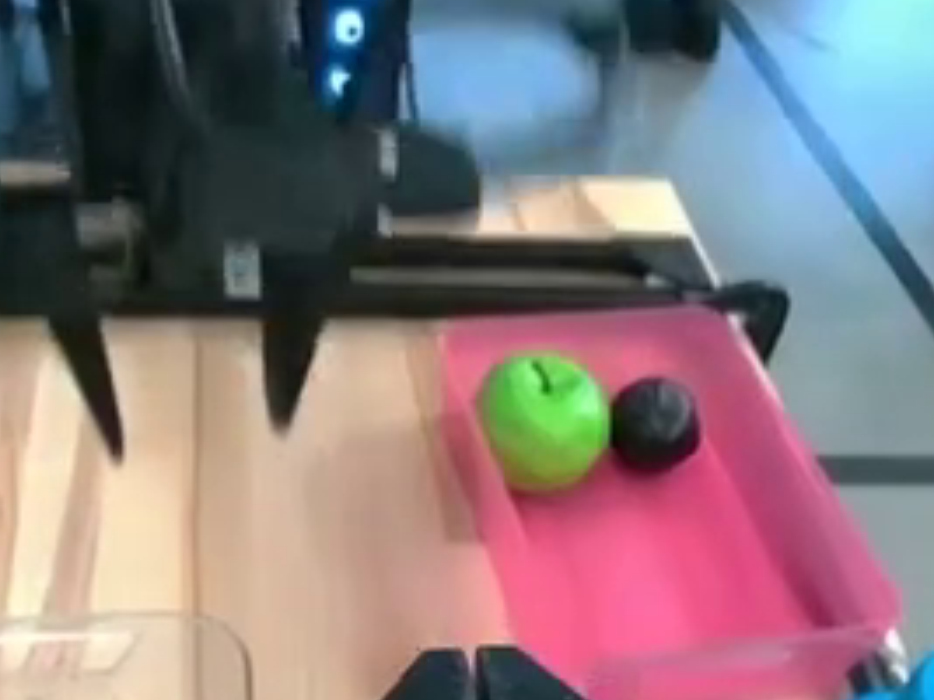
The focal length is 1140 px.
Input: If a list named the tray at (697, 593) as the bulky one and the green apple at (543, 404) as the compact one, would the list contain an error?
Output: no
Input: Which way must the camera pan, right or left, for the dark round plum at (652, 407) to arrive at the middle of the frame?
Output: right
